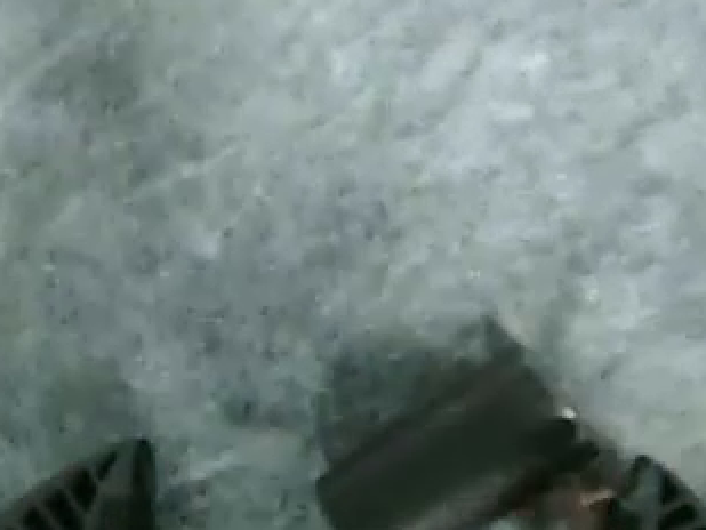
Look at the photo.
Of the dark sleeve seen at (x=446, y=458) and pixel (x=215, y=124), the one with the larger depth is pixel (x=215, y=124).
Seen from the camera, pixel (x=366, y=99) lies at a depth of 15.4 centimetres.
The camera sees pixel (x=576, y=124) at a depth of 14.7 centimetres.
Pixel (x=416, y=298) appears at a camera distance of 14.7 centimetres.
The dark sleeve seen at (x=446, y=458) lies at a distance from pixel (x=490, y=76) of about 5.5 centimetres.
In camera coordinates, pixel (x=183, y=288) has a depth of 15.4 centimetres.
The camera sees pixel (x=560, y=195) at a depth of 14.6 centimetres.
